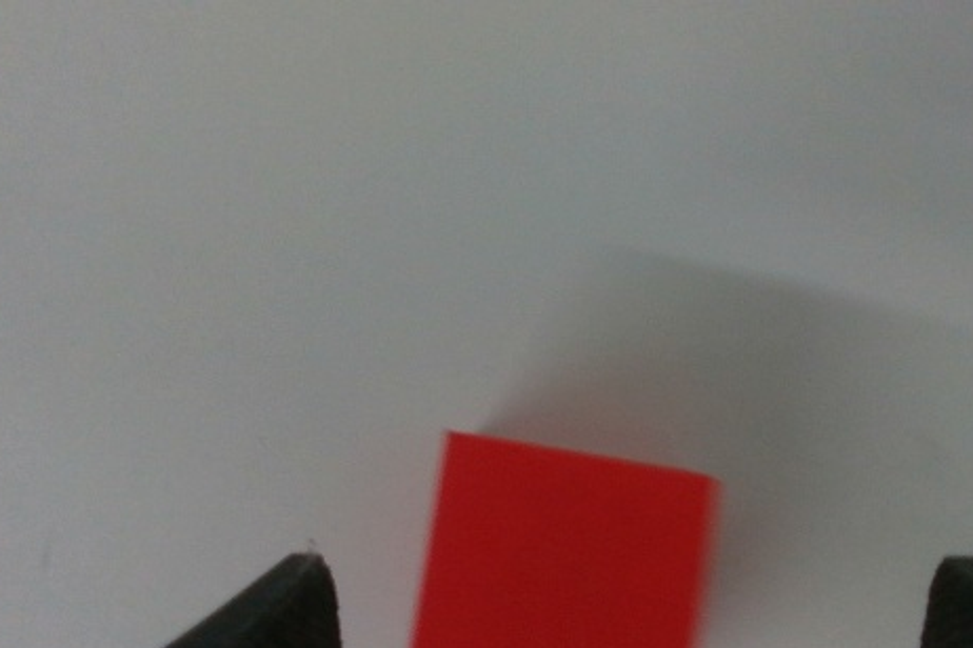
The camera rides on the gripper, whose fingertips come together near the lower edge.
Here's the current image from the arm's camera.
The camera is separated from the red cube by 6.3 in.
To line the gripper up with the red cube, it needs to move 0.3 in to the left.
